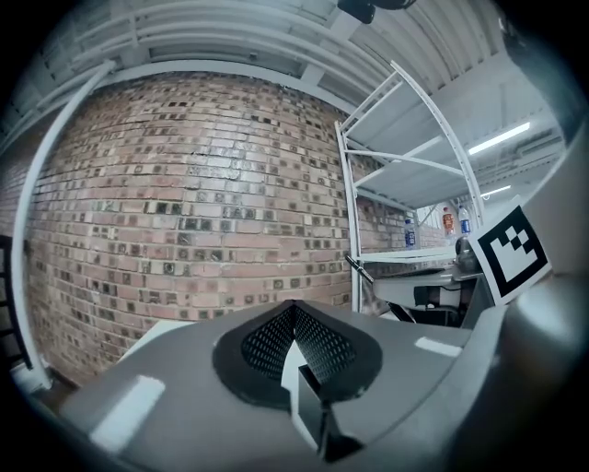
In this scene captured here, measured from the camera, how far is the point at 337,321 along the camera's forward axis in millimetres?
73

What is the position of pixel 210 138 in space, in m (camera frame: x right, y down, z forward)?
(-0.425, -0.485, 0.559)

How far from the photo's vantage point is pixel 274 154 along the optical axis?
69.0cm

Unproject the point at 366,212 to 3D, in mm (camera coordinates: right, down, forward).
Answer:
(521, -158, 927)

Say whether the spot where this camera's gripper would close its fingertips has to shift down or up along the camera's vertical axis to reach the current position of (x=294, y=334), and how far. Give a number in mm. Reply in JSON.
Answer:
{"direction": "down", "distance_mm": 28}

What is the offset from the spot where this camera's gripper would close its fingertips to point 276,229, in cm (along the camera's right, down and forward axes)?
(-8.9, -7.8, 51.7)

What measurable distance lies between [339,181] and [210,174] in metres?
0.739

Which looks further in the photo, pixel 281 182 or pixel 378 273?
pixel 378 273

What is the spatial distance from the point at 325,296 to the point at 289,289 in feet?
0.671

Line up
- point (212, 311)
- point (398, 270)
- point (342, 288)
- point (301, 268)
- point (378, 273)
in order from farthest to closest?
point (398, 270) > point (378, 273) > point (342, 288) > point (301, 268) > point (212, 311)

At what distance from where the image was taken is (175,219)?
1.514ft

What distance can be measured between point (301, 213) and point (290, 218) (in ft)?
0.221

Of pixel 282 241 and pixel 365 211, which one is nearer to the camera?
pixel 282 241

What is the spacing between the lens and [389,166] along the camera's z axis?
576 millimetres

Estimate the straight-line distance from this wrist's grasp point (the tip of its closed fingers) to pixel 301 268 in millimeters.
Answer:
545

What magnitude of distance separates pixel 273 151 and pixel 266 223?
1.351 ft

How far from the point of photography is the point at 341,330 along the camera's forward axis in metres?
0.063

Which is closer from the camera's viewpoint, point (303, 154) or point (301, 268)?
point (301, 268)

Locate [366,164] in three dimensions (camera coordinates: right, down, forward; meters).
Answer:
(0.630, -0.607, 1.054)

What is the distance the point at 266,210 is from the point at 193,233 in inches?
12.79

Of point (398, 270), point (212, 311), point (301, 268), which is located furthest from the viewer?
point (398, 270)

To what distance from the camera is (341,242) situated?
2.517ft

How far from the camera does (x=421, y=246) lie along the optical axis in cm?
118.1

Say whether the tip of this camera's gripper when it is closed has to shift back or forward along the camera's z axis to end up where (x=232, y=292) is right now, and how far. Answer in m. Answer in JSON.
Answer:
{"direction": "forward", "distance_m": 0.400}

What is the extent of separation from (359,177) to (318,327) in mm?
1128

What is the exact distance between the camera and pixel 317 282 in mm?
666

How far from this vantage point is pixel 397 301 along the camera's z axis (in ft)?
0.403
